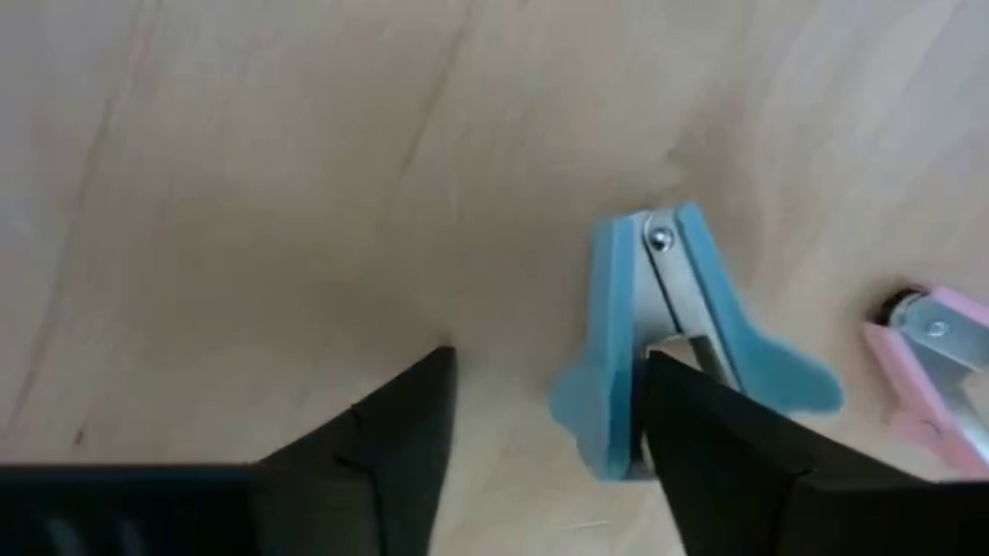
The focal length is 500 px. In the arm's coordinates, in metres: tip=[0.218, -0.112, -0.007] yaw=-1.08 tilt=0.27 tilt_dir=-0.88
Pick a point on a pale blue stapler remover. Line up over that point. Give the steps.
Pale blue stapler remover: at (614, 317)
Going straight down, the gripper lands at: (537, 359)
Gap right in the image ≈ 0.008 m
Gap up in the image ≈ 0.017 m
Image right, in the arm's axes = (cos(yaw), sin(yaw)) = (cos(-1.08), sin(-1.08)) = (0.471, -0.882)
Image up, in the arm's axes = (-sin(yaw), cos(yaw)) = (0.882, 0.471)
Move = gap right · image right + gap up · image up = 0.008 · (0.471, -0.882) + 0.017 · (0.882, 0.471) = (0.019, 0.001) m
New position = tip + move = (0.218, -0.112) + (0.019, 0.001) = (0.237, -0.111) m
Length of the move = √(0.019² + 0.001²) = 0.019 m
Lined up to begin with (within 0.02 m)? 0.019 < 0.02, so yes
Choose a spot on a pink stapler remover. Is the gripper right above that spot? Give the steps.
Pink stapler remover: at (935, 363)
Going straight down, the gripper lands at: (537, 359)
Gap right in the image ≈ 0.103 m
Gap up in the image ≈ -0.006 m
Image right, in the arm's axes = (cos(yaw), sin(yaw)) = (cos(-1.08), sin(-1.08)) = (0.471, -0.882)
Image up, in the arm's axes = (-sin(yaw), cos(yaw)) = (0.882, 0.471)
Move = gap right · image right + gap up · image up = 0.103 · (0.471, -0.882) + (-0.006) · (0.882, 0.471) = (0.043, -0.094) m
New position = tip + move = (0.218, -0.112) + (0.043, -0.094) = (0.261, -0.206) m
Length of the move = √(0.043² + (-0.094)²) = 0.103 m
Lined up (within 0.02 m)? 0.103 ≥ 0.02, so no
